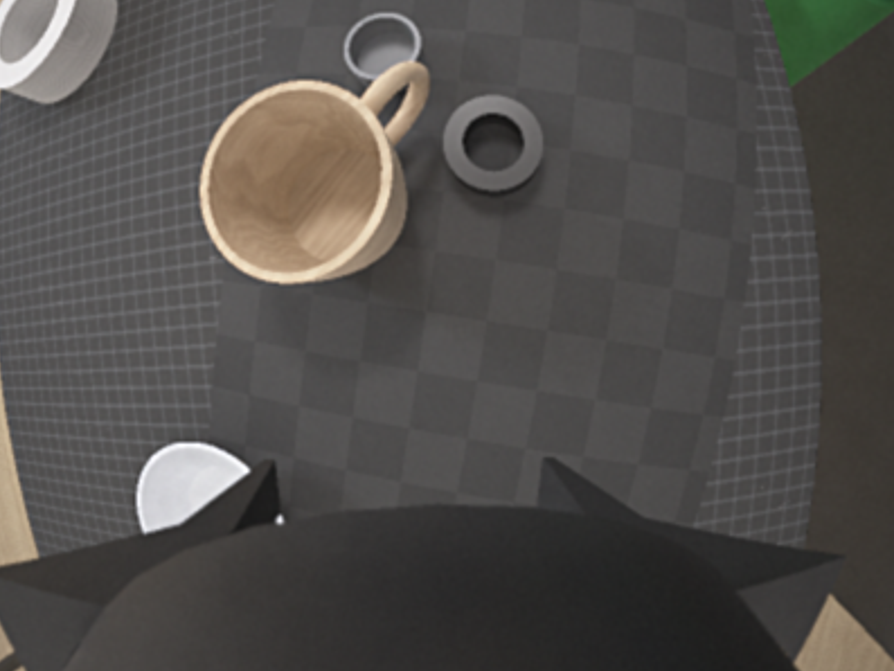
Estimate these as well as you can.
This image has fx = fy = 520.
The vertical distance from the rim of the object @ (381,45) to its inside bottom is 2 centimetres.
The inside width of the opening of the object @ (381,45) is 4 centimetres.
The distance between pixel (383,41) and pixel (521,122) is 10 centimetres.
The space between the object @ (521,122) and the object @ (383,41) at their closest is 3 centimetres.
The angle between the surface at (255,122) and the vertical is 2 deg.
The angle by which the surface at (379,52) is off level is 1 deg.
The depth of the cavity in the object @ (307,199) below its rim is 8 centimetres.
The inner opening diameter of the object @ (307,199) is 8 centimetres.
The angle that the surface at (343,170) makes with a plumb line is 90 deg.
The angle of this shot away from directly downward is 7 deg.
